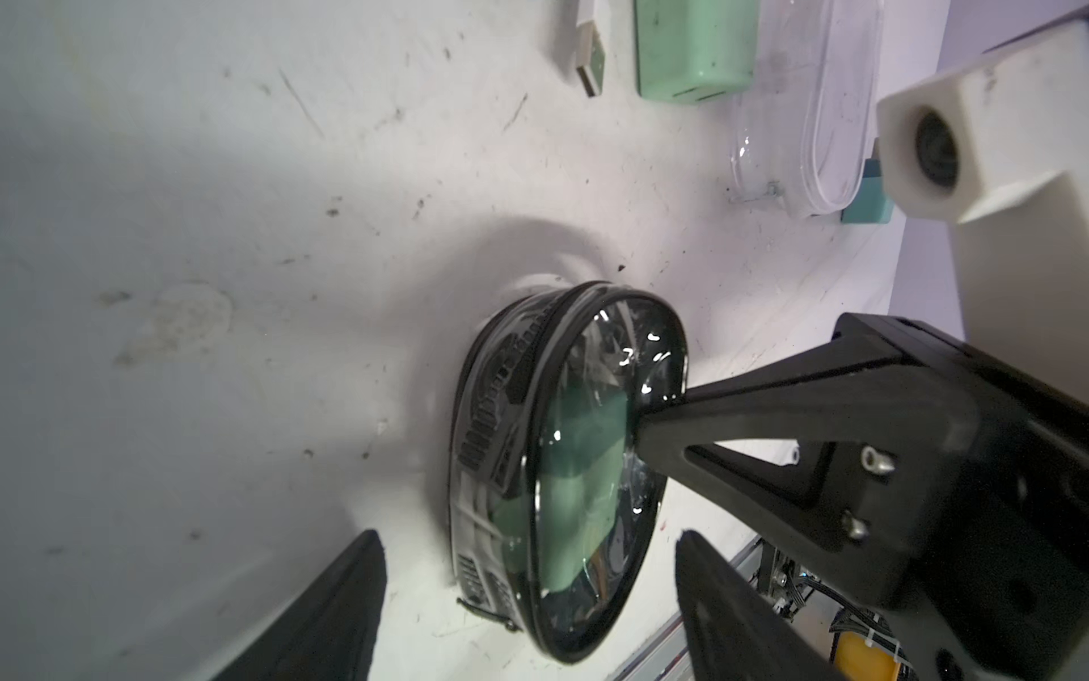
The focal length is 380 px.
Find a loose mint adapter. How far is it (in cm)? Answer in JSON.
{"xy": [695, 51], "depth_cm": 11.8}
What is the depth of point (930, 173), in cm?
10.1
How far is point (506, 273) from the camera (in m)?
0.114
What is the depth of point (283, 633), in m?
0.063
